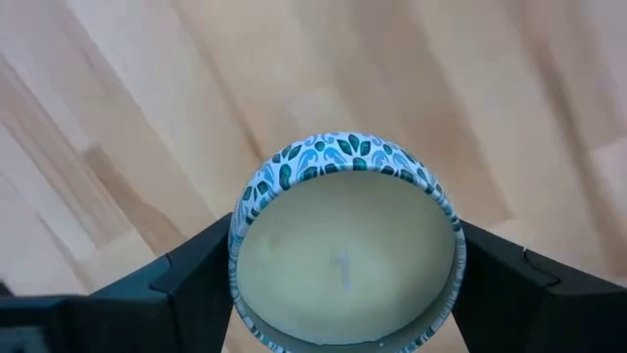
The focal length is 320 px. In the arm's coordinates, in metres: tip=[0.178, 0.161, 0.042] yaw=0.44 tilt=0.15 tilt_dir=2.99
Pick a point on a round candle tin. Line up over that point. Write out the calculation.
Round candle tin: at (343, 265)
Going straight down, the gripper lands at: (342, 229)
Offset right in the picture ≈ 0.001 m
Offset up in the picture ≈ 0.002 m
Picture right, in the arm's axes = (cos(yaw), sin(yaw)) = (cos(0.44), sin(0.44)) = (0.905, 0.426)
Picture up, in the arm's axes = (-sin(yaw), cos(yaw)) = (-0.426, 0.905)
Move = offset right × picture right + offset up × picture up = 0.001 × (0.905, 0.426) + 0.002 × (-0.426, 0.905) = (0.000, 0.002) m
New position = tip + move = (0.178, 0.161) + (0.000, 0.002) = (0.178, 0.163) m
Distance to move = √(0.000² + 0.002²) = 0.002 m
Lined up before moving (within 0.02 m)? 0.002 < 0.02, so yes
